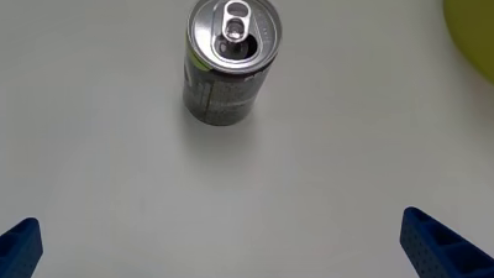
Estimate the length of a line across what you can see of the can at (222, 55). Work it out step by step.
Physical size ≈ 4.9 cm
Edge pixels: (185, 53), (274, 60)
Size in pixels = √((274 - 185)² + (60 - 53)²) = 89 px
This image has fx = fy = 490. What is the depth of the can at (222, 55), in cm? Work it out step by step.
Distance = focal length × physical size / size in pixels = 490 × 4.9 / 89 = 27.0 cm
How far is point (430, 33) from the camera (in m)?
0.388
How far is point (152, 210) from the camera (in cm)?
31.0
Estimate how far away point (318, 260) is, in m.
0.313
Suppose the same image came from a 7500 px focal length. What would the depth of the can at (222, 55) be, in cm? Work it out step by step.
Distance = focal length × physical size / size in pixels = 7500 × 4.9 / 89 = 412.9 cm
